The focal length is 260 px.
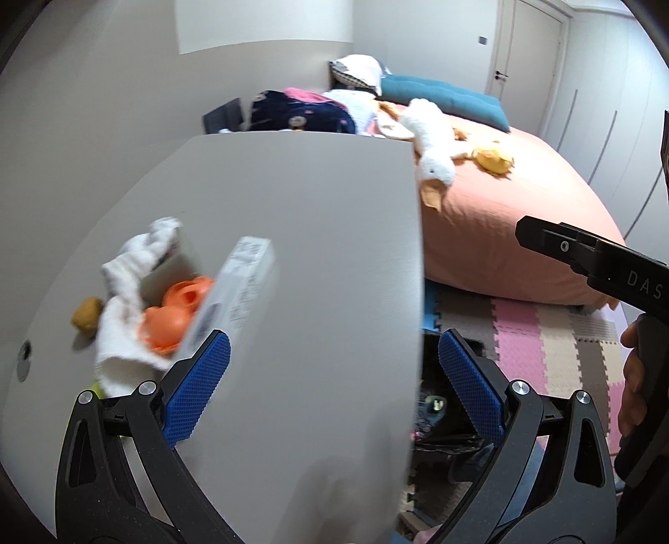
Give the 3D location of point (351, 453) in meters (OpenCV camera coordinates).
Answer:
(0.010, 0.120, 0.135)

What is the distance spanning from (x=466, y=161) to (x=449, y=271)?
0.523m

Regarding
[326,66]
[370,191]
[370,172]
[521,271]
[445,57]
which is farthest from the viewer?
[445,57]

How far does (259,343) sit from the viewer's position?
0.185m

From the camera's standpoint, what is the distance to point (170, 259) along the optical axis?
7.63 inches

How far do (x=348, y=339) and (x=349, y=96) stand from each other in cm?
123.4

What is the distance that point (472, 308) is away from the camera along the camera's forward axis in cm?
105.0

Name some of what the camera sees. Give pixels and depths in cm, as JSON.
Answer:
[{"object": "long white box", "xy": [234, 293], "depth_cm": 18.3}]

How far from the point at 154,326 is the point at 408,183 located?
341 millimetres

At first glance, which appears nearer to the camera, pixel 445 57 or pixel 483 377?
pixel 483 377

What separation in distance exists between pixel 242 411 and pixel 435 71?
10.470 ft

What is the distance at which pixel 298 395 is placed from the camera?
0.527 feet

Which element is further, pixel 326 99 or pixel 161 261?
pixel 326 99

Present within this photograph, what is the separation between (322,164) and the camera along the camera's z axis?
36.5cm

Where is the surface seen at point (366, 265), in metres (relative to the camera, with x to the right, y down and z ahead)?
(0.028, -0.002, 0.239)

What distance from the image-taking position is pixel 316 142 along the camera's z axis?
0.423 metres

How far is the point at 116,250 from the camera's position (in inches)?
9.81

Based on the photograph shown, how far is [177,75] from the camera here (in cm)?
35.7
